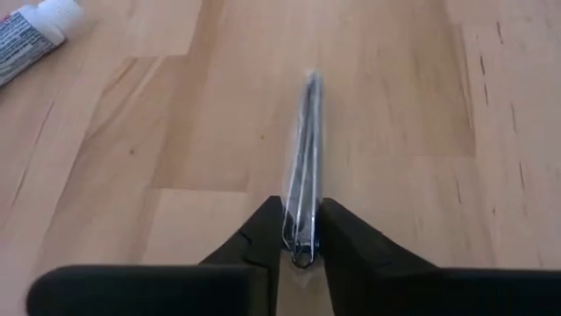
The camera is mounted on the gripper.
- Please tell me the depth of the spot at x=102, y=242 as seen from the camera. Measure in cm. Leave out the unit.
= 12.4
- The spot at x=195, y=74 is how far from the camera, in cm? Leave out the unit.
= 15.3
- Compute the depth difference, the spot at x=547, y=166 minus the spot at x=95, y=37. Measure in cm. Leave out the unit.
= -7.0
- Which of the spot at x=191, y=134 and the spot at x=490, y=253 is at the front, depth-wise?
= spot at x=490, y=253
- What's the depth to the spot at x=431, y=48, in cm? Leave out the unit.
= 13.7
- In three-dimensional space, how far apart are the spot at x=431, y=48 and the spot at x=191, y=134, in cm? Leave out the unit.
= 12.4
